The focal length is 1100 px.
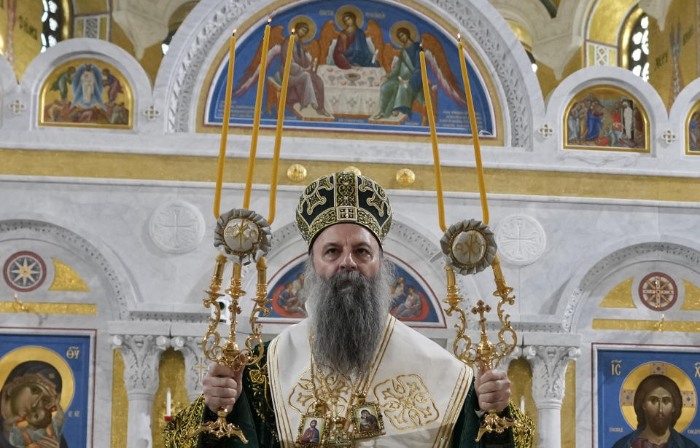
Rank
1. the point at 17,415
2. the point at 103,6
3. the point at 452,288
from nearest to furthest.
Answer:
the point at 452,288 → the point at 17,415 → the point at 103,6

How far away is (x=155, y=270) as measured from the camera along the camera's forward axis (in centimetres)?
1057

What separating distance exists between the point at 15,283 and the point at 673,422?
21.5 feet

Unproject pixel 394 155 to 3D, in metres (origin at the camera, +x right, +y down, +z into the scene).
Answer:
(0.45, -0.68, 10.88)

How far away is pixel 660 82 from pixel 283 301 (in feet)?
18.3

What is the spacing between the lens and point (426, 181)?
35.8 feet

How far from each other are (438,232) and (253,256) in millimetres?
7421

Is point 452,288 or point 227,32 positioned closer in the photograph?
point 452,288

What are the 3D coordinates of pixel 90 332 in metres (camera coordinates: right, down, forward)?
(-2.49, 1.04, 10.51)

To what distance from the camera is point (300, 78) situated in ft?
36.9

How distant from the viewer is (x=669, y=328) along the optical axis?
11.0 meters

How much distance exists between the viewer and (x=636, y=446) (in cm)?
1076

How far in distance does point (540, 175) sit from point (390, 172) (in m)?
1.52

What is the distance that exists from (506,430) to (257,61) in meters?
8.04

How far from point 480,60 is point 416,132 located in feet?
3.41

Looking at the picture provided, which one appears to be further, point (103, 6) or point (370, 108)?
point (103, 6)

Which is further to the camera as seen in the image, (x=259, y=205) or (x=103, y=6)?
(x=103, y=6)

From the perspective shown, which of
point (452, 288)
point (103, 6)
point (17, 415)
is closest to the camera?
point (452, 288)

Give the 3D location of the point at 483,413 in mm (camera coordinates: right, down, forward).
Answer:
(455, 648, 3746)

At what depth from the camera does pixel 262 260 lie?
3.65 m

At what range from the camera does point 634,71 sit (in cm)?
1397

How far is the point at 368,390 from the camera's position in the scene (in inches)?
164

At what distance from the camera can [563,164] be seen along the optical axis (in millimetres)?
10992
